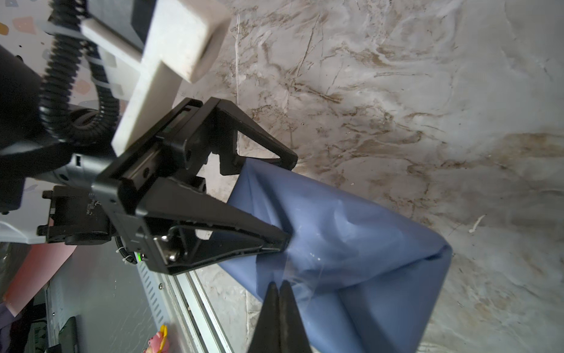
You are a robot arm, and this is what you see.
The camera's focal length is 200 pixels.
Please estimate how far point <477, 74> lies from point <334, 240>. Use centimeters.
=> 22.2 centimeters
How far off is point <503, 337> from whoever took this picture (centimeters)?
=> 16.5 centimeters
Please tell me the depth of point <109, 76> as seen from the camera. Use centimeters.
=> 10.6 centimeters
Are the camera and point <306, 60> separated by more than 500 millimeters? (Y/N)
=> N
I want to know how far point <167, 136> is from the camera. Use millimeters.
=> 129 millimeters
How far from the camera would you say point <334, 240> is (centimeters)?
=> 11.0 centimeters
